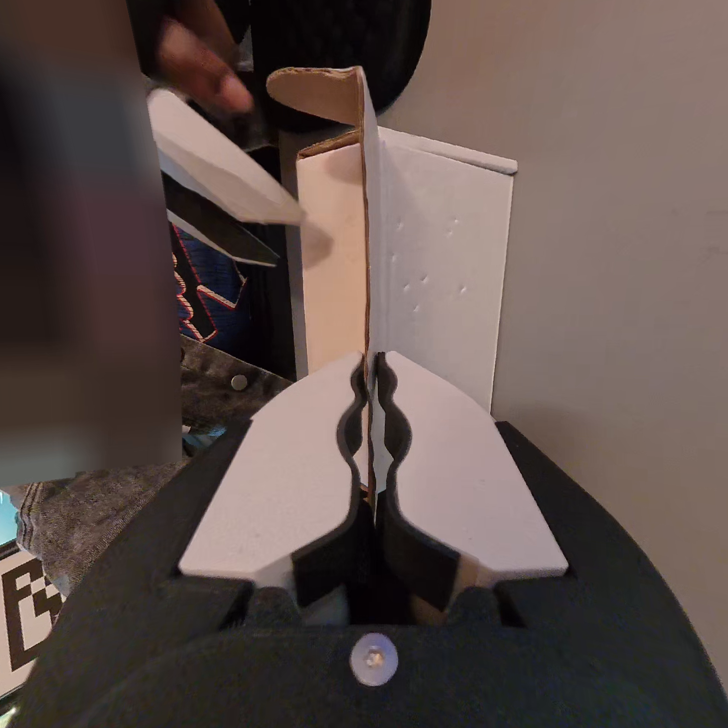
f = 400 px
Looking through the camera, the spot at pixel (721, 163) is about 6 in away.
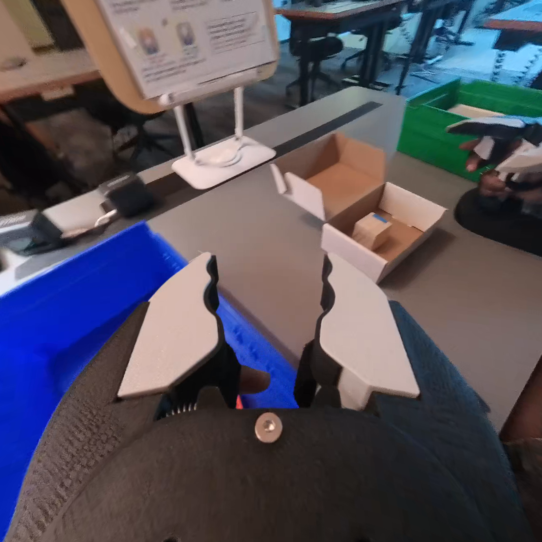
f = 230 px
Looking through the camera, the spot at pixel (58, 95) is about 48 in away.
